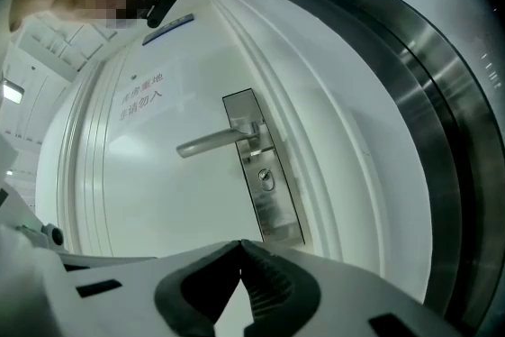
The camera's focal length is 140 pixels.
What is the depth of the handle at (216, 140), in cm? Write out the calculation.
True size ≈ 10.9 cm
Edge pixels: (176, 152), (244, 132)
Size in the image = √((244 − 176)² + (152 − 132)²) = 71 px
Distance from the camera = focal length × true size / size in the image = 140 × 10.9 / 71 = 21.5 cm
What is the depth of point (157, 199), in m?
0.27
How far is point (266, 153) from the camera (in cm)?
23.9
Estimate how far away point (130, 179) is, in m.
0.29
